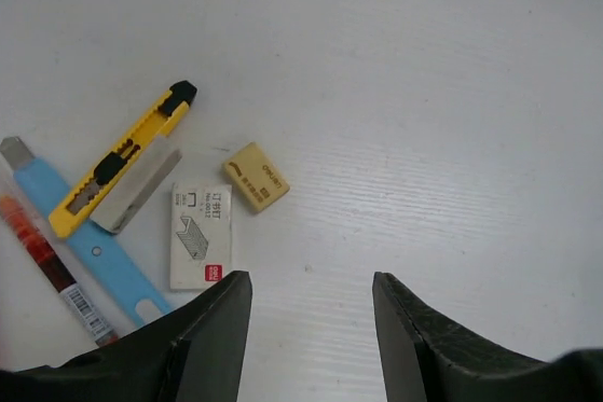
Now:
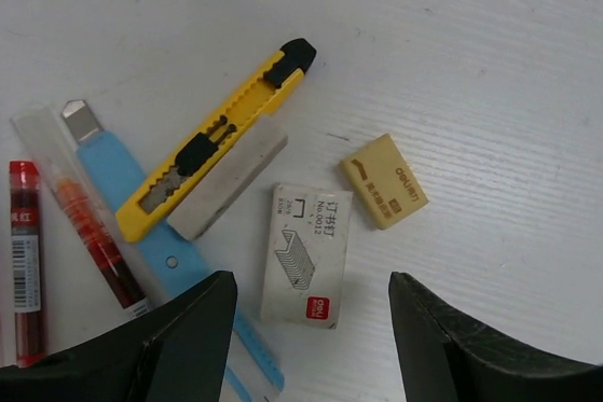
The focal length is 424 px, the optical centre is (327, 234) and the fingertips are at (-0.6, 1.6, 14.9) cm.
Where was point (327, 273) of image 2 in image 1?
[218, 246]
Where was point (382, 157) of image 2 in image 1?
[251, 159]
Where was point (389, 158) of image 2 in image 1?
[257, 159]
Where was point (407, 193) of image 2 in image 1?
[272, 183]
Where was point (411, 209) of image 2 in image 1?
[277, 194]
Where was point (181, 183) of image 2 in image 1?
[100, 190]
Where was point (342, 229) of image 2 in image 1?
[226, 212]
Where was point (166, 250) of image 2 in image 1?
[91, 242]
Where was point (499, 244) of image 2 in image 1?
[352, 216]
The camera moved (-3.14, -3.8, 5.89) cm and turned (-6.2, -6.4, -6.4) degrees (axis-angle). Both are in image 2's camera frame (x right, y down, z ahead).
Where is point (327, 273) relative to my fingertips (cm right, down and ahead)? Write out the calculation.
In image 1: (218, 246)
Lens distortion: small
Corrected for the turn = (218, 246) rotated by (6.2, 6.4, 6.4) degrees = (269, 191)
Parallax in y = 191 − 273 = -82 px
Pixels from centre = 191 − 234 = -43 px
Depth = (focal length × move down − pixels from centre × move ahead) / parallax = (424 × (-3.8) − (-43) × 5.89) / (-82) = (-1611.2 − (-253.27)) / (-82) = -1357.93 / (-82) = 16.6 cm
Right of the camera = (x − centre x) × depth / focal length = (327 − 327) × 16.6 / 424 = 0.0 cm
Down from the camera = (y − centre y) × depth / focal length = (273 − 234) × 16.6 / 424 = 1.5 cm
Offset = (right, down, depth) − fingertips = (0.0, 1.5, 16.6) − (-0.6, 1.6, 14.9) = (0.6, -0.1, 1.7) cm
If I closed now, would that point be between the fingertips? maybe
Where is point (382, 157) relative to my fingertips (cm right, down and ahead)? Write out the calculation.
In image 1: (251, 159)
Lens distortion: small
Corrected for the turn = (251, 159) rotated by (6.2, 6.4, 6.4) degrees = (309, 106)
Parallax in x = 309 − 382 = -73 px
Pixels from centre = 309 − 327 = -18 px
Depth = (focal length × move right − pixels from centre × move ahead) / parallax = (424 × (-3.14) − (-18) × 5.89) / (-73) = (-1331.36 − (-106.02)) / (-73) = -1225.34 / (-73) = 16.8 cm
Right of the camera = (x − centre x) × depth / focal length = (382 − 327) × 16.8 / 424 = 2.2 cm
Down from the camera = (y − centre y) × depth / focal length = (157 − 234) × 16.8 / 424 = -3.1 cm
Offset = (right, down, depth) − fingertips = (2.2, -3.1, 16.8) − (-0.6, 1.6, 14.9) = (2.8, -4.7, 1.9) cm
If I closed now, would that point be between the fingertips? no
